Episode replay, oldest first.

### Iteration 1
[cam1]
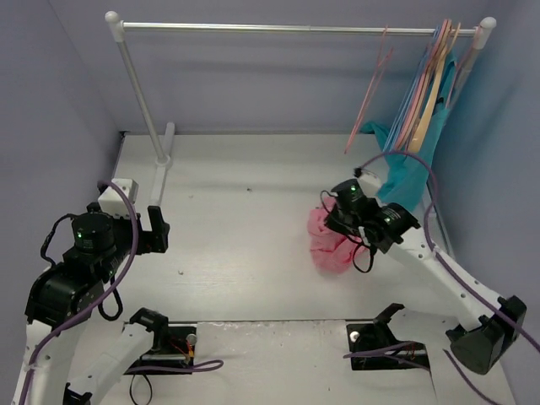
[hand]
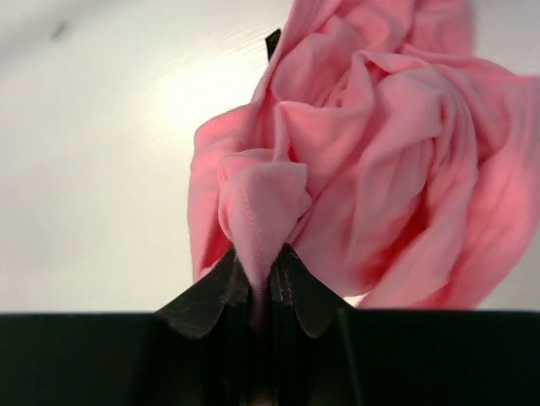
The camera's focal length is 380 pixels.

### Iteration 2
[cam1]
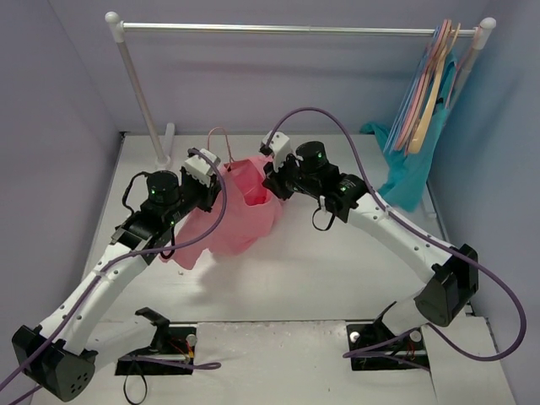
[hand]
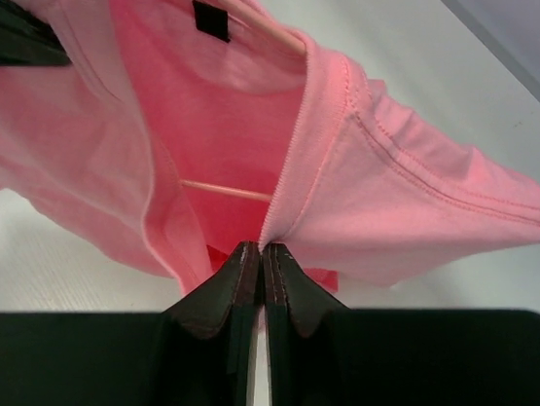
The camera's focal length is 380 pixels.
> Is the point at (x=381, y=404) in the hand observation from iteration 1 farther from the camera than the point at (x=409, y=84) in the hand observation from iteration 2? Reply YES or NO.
NO
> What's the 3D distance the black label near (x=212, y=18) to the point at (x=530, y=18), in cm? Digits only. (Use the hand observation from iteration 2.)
50
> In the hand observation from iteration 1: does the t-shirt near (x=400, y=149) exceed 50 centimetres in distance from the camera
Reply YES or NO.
NO
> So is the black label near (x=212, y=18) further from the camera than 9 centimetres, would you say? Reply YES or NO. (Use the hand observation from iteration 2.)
YES
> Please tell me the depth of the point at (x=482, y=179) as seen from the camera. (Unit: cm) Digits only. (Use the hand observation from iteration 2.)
16
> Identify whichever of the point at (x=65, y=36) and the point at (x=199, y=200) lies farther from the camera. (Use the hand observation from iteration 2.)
point at (x=199, y=200)
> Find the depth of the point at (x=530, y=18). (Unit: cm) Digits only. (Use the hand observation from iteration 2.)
46
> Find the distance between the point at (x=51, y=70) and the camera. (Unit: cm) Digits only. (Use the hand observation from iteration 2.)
14
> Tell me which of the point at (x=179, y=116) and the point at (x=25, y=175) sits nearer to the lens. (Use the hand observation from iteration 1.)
point at (x=179, y=116)
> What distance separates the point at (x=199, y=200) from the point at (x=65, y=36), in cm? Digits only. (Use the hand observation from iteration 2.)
10
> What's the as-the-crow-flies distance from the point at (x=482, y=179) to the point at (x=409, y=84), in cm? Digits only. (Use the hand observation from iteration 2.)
35
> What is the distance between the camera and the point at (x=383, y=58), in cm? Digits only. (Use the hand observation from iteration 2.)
48
